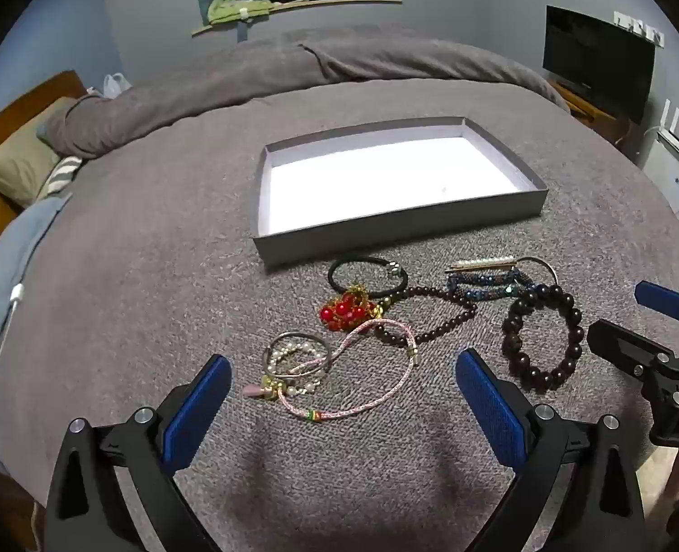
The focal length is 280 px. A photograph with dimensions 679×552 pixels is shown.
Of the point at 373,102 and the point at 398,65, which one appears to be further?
the point at 398,65

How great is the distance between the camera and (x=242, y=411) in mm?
162

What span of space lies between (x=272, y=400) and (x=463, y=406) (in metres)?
0.123

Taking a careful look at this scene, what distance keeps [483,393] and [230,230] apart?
0.281m

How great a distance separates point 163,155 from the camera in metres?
0.479

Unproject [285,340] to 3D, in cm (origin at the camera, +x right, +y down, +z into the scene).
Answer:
(-4.0, 4.6, 19.6)

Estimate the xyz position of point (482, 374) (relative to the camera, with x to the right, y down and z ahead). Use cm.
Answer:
(5.2, 3.6, 8.7)

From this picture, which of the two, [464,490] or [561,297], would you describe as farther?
[561,297]

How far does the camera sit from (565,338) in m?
0.165

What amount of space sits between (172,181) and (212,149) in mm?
102

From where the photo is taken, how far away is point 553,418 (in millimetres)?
56

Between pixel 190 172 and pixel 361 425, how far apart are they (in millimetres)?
447

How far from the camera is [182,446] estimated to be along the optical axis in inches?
2.40

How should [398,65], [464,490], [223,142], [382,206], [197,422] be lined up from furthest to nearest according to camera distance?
[398,65] > [223,142] > [382,206] > [464,490] > [197,422]

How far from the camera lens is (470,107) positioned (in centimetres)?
44.7

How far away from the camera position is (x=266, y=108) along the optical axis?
0.542 meters

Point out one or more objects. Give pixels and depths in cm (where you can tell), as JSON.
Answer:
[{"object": "black hair tie", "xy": [366, 275]}, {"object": "grey bed cover", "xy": [140, 273], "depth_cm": 26.7}, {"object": "empty grey box", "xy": [502, 207], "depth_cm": 22.4}, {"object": "pearl clip", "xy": [484, 262], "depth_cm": 21.0}, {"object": "pink cord bracelet", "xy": [384, 390]}, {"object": "rolled duvet", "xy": [299, 69], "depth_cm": 58.7}]

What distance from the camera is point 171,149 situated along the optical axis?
1.618 ft
